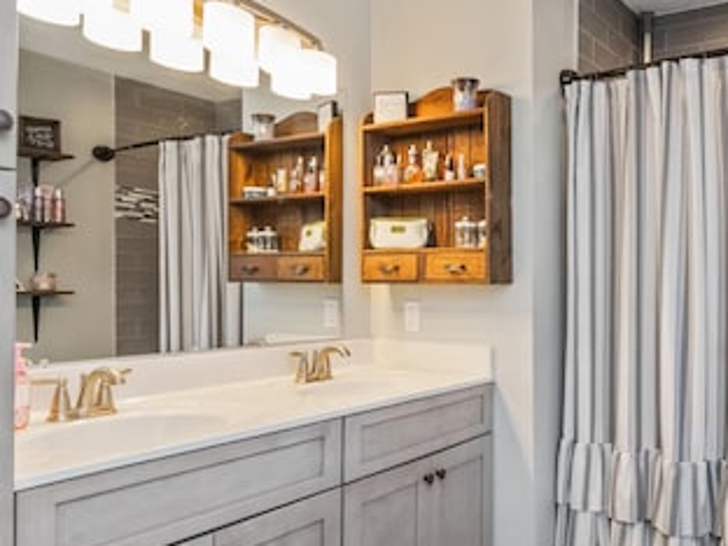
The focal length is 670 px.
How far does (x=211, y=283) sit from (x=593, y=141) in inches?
56.4

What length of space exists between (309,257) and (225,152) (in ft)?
1.55

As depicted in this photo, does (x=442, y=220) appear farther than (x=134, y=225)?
Yes

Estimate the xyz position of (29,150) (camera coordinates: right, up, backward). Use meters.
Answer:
(-0.85, 0.32, -1.93)

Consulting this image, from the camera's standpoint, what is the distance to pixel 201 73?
2.31m

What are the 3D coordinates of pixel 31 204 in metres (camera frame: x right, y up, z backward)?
(-0.84, 0.18, -1.92)

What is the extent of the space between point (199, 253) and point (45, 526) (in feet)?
3.65

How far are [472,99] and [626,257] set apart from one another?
2.61ft

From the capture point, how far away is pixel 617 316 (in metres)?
2.34

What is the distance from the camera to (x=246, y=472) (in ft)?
5.38

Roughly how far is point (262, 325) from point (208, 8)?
1.05m

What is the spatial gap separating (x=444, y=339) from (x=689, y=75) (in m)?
1.31

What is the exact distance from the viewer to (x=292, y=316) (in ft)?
8.36

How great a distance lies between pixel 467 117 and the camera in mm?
2374

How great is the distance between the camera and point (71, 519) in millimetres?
1350

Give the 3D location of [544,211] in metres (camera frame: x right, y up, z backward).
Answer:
(0.69, 0.23, -2.42)

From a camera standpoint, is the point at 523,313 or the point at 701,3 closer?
the point at 523,313

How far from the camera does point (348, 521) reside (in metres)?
1.87

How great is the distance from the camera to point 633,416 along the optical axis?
7.37 feet

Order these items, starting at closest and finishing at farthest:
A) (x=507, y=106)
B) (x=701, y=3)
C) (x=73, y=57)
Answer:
(x=73, y=57) < (x=507, y=106) < (x=701, y=3)

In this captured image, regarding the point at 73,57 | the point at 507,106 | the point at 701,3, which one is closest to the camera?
the point at 73,57

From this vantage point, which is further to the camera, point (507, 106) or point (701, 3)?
point (701, 3)

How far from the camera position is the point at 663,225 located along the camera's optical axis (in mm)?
2214
